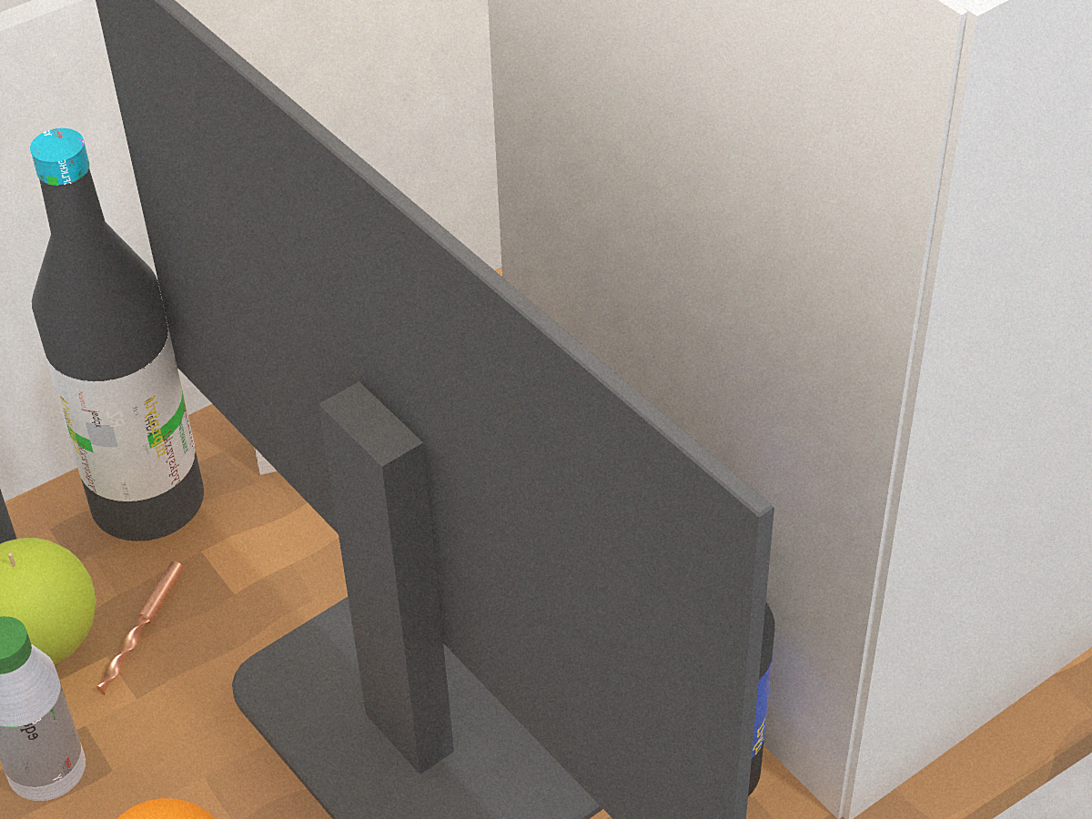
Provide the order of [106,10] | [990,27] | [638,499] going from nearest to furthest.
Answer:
[990,27] < [638,499] < [106,10]

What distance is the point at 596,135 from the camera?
3.343 ft

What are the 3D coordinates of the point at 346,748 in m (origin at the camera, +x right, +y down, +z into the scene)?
(-0.118, 0.201, 1.186)

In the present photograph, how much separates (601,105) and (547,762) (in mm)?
401

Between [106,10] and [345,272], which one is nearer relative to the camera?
[345,272]

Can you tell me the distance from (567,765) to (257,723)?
24.0 centimetres

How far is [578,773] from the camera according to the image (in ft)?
3.407

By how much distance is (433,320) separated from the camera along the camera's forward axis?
91.0 cm

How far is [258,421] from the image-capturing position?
3.886ft

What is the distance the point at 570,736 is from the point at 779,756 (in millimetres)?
206

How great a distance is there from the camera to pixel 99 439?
4.078 feet

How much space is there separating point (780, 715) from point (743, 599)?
37.7cm

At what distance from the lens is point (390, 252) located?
91.1cm

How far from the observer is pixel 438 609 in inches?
42.61

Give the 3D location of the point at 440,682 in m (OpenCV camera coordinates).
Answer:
(-0.059, 0.154, 1.128)

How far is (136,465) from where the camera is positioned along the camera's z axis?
126.1 centimetres

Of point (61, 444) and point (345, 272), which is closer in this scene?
point (345, 272)
